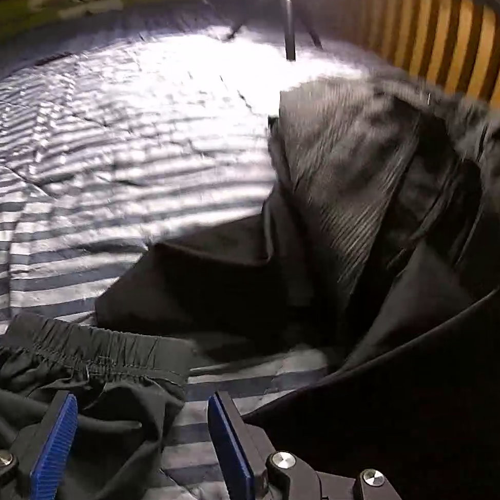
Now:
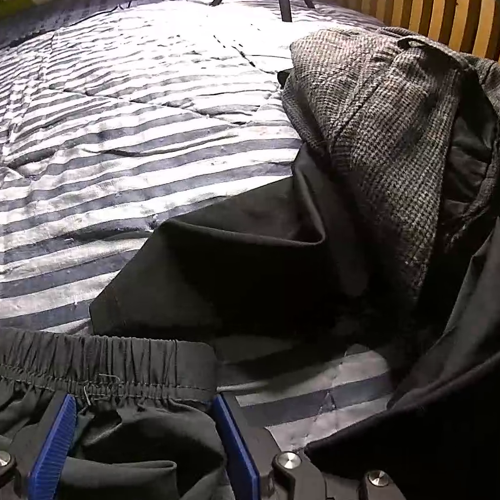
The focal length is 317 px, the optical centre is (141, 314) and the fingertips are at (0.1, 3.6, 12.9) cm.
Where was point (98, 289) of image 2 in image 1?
[102, 290]
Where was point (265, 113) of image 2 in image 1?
[251, 154]
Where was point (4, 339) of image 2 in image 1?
[31, 322]
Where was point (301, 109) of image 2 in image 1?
[281, 152]
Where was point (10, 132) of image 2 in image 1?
[36, 152]
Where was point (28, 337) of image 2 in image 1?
[49, 323]
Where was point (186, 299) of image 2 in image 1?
[168, 301]
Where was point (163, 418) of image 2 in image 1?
[137, 392]
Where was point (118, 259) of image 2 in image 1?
[119, 268]
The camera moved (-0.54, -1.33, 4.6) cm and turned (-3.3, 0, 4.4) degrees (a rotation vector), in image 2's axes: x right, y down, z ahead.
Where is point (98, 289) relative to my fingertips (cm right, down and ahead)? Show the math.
Same point in image 1: (102, 290)
Lens distortion: too large to triangulate
Depth: about 15.4 cm
Right of the camera = (x - centre x) * depth / focal length = (98 - 141) * 15.4 / 317 = -2.1 cm
Down from the camera = (y - centre y) * depth / focal length = (289 - 314) * 15.4 / 317 = -1.2 cm
From the fingertips = (right, down, depth) - fingertips = (-2.1, -1.2, 15.4) - (0.1, 3.6, 12.9) = (-2.2, -4.8, 2.5) cm
Between the fingers? no
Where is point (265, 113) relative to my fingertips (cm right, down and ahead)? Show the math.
Same point in image 1: (251, 154)
Lens distortion: too large to triangulate
Depth: about 18.0 cm
Right of the camera: about 8.9 cm
Down from the camera: about -14.4 cm
From the fingertips = (right, down, depth) - fingertips = (8.9, -14.4, 18.0) - (0.1, 3.6, 12.9) = (8.8, -18.0, 5.1) cm
Between the fingers? no
